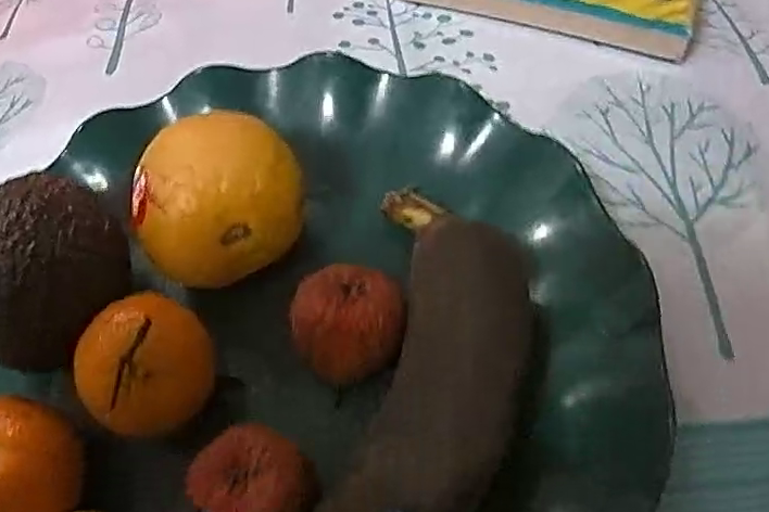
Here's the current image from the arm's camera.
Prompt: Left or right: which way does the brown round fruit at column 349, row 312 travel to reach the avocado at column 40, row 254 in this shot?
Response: left

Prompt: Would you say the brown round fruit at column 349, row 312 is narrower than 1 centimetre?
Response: Nope.

